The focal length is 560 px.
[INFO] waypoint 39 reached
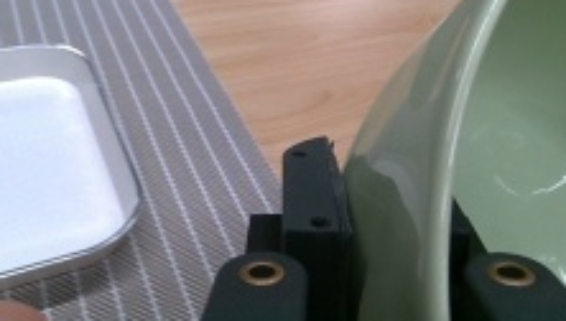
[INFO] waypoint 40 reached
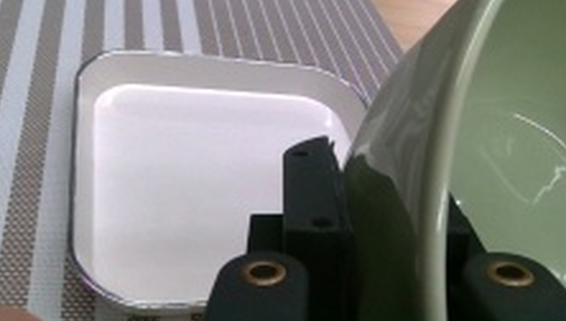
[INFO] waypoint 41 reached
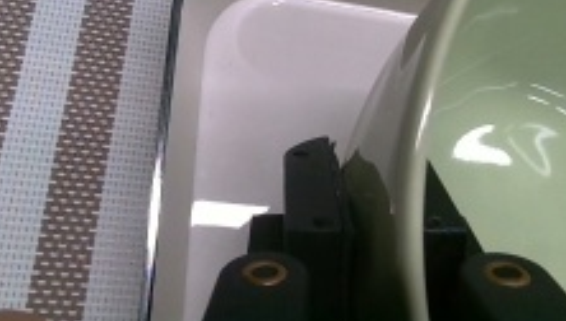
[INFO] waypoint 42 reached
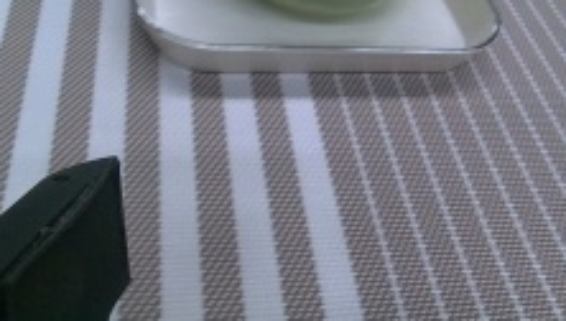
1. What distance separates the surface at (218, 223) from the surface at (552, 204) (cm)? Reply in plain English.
Around 11.9 cm.
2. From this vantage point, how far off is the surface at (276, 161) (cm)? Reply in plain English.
Depth: 18.9 cm.
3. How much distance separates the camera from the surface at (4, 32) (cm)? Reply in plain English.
About 20.9 cm from the camera.
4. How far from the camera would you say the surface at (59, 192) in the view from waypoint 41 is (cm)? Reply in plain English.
Approximately 12.6 cm.
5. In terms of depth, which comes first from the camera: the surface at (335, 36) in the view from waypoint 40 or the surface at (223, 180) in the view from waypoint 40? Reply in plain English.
The surface at (223, 180) in the view from waypoint 40 sits closer.
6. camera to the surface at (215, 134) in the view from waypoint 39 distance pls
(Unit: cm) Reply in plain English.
30.0 cm from the camera.
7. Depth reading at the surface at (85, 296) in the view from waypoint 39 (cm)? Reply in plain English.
22.1 cm, roughly.
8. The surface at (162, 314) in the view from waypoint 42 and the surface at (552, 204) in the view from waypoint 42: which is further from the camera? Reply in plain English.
My answer is the surface at (552, 204) in the view from waypoint 42.
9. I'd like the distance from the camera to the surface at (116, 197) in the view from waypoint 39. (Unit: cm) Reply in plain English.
It's about 25.6 cm away.
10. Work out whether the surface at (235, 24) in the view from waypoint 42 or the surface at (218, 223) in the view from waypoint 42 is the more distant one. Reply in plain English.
The surface at (235, 24) in the view from waypoint 42 is further away.
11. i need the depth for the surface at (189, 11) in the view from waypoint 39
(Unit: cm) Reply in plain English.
Its depth is about 39.2 cm.
